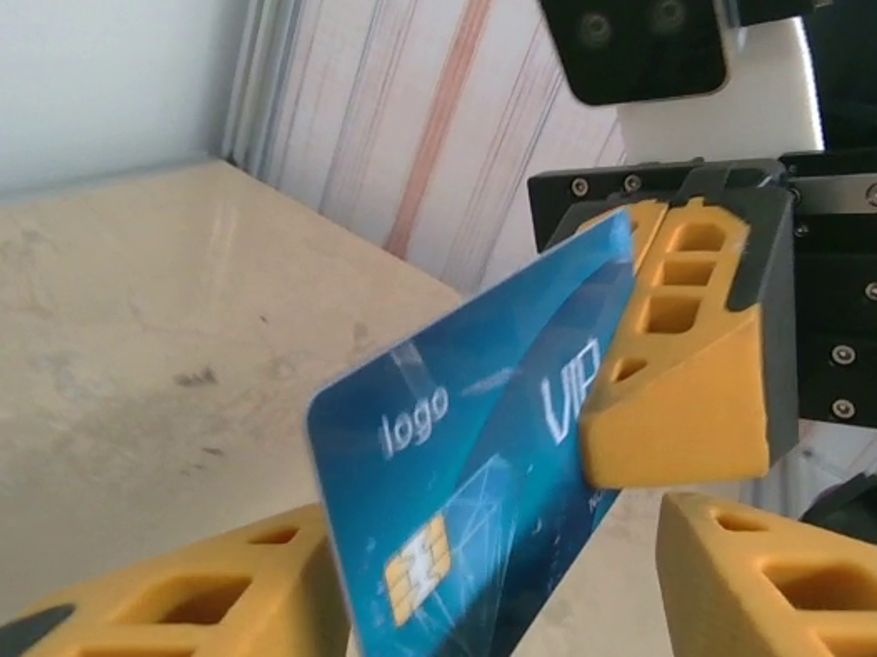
Operator: how do i move the hand so it points straight at the blue credit card, left/right and up/down
Robot: Left 5 mm and up 10 mm
